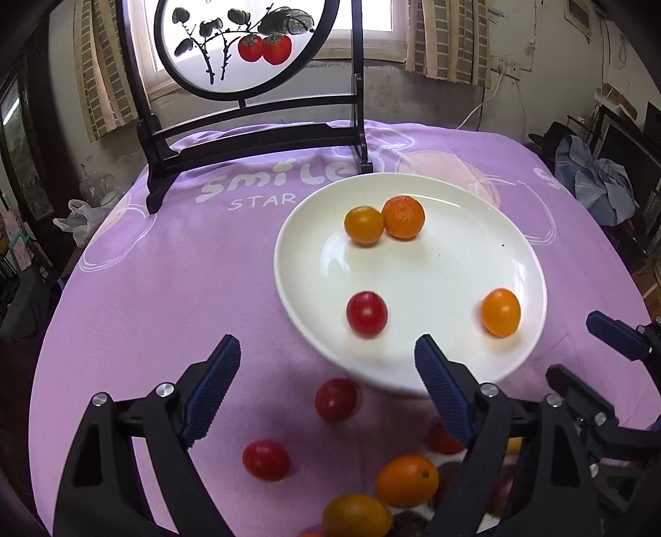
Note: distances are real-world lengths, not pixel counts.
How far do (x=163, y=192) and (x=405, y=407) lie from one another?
454 millimetres

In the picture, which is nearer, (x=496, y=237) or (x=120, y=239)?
(x=496, y=237)

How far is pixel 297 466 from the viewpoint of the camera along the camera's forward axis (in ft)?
0.44

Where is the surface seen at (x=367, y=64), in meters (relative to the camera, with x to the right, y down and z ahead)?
(0.148, -0.766, 0.696)

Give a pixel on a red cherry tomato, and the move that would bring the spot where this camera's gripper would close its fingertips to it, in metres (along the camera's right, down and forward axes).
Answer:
[367,314], offset (0.028, -0.006, 0.040)

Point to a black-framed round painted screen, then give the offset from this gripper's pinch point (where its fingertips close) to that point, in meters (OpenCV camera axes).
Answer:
[248, 136], offset (-0.122, -0.246, 0.214)

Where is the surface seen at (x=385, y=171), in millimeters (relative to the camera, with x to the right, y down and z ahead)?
(86, -147, 346)

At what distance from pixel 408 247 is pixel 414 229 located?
0.062 feet

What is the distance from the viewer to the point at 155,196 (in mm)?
334

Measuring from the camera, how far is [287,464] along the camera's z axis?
4.86 inches

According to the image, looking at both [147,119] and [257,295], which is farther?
[147,119]

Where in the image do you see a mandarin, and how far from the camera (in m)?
(403, 217), 0.232 m

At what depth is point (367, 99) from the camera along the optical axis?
81.7 centimetres

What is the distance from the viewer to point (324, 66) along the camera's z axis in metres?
0.71

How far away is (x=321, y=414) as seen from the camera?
14.4cm

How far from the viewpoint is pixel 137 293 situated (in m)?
0.22

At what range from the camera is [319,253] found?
23.9 cm

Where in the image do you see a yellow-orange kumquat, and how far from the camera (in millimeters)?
[364, 225], 229 millimeters

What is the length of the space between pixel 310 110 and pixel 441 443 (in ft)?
3.42

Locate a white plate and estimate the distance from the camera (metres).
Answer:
(403, 344), 0.180 metres

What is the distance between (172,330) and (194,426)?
17.1 centimetres

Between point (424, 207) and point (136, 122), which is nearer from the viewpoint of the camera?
point (424, 207)
